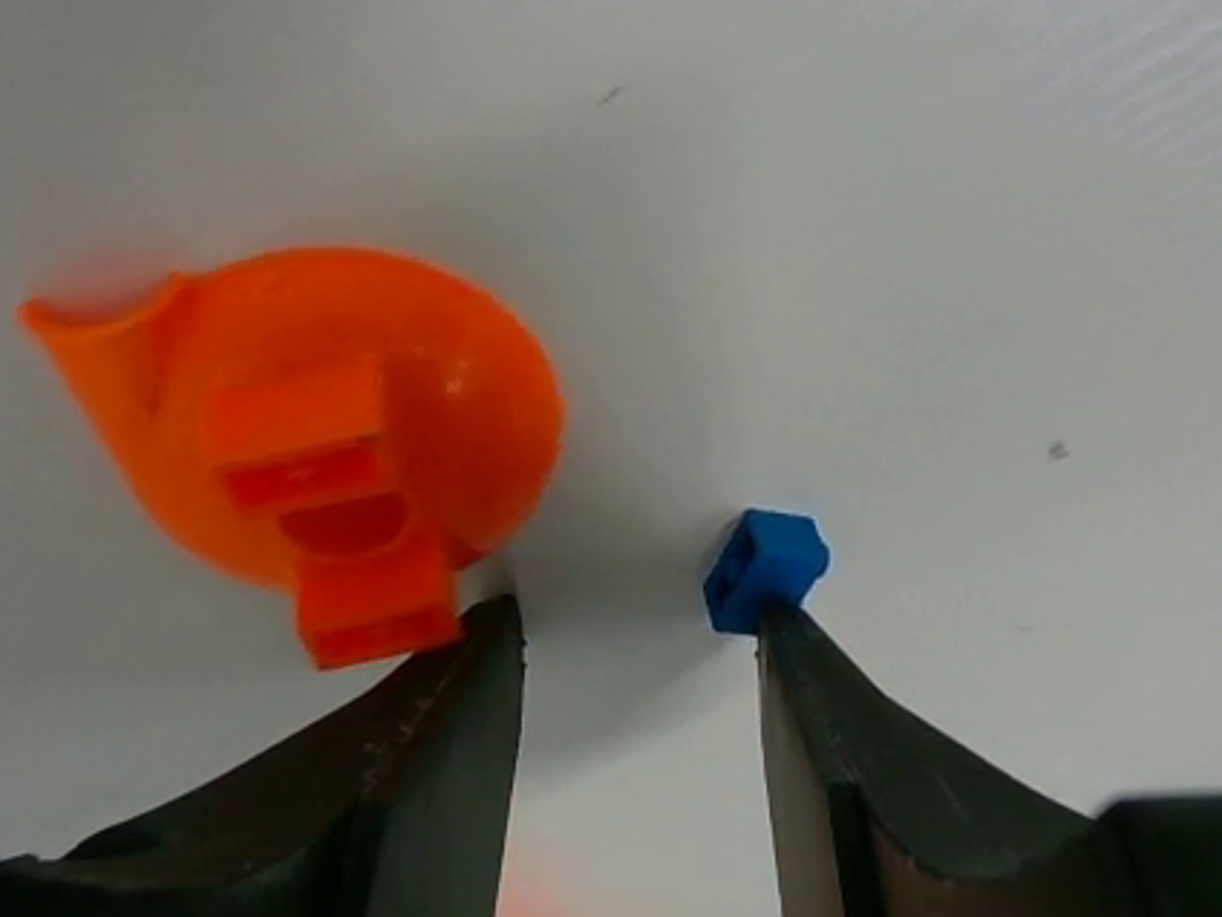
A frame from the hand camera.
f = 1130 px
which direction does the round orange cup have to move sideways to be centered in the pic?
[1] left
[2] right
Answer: 2
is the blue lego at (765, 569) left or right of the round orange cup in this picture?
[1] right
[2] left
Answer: 1
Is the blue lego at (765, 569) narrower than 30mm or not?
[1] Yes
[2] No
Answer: 1
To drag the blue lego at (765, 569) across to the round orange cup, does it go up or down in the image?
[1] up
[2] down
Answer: 1
